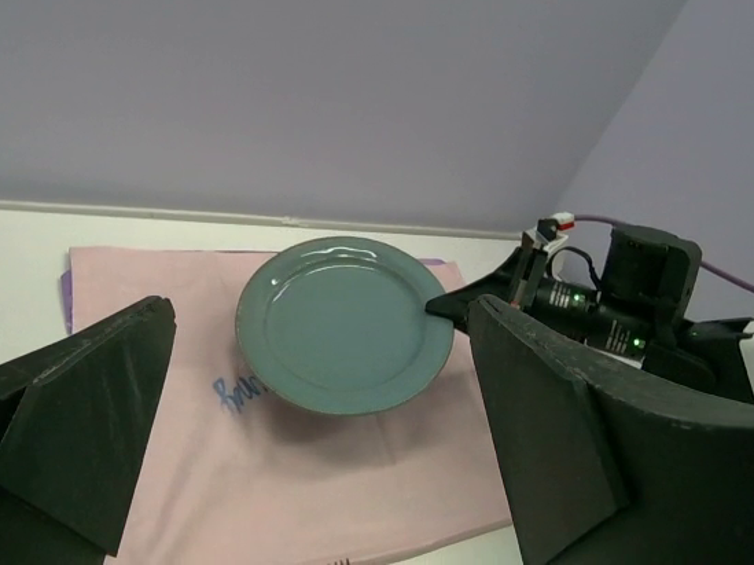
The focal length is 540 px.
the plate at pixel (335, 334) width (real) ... 21.3 cm
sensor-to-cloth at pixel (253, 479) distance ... 48.0 cm
